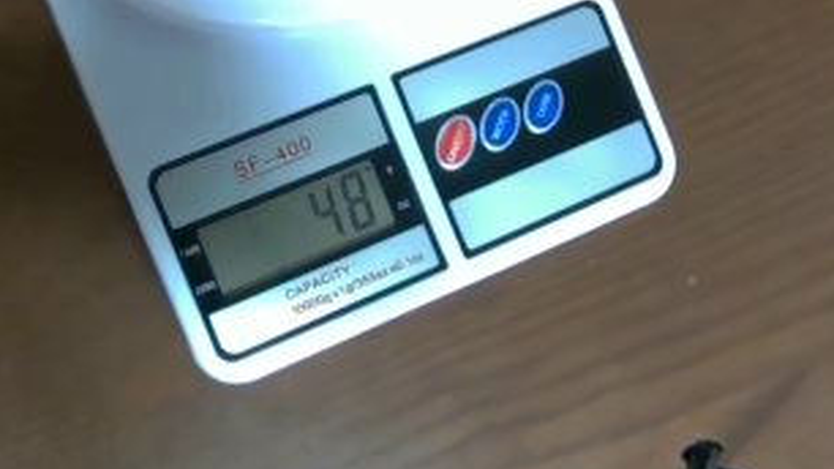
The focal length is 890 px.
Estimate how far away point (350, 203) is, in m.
0.24
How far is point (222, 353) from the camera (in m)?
0.23
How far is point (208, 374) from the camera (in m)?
0.25
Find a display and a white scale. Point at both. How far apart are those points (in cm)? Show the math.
Display: pixel (320, 216), depth ≈ 24.2 cm
White scale: pixel (369, 94), depth ≈ 24.8 cm
Difference in the image plane ≈ 3.7 cm
Depth difference = 24.8 - 24.2 = 0.6 cm
Straight-line distance = √(difference in the image plane² + depth difference²) = √(3.7² + 0.6²) = 3.7 cm
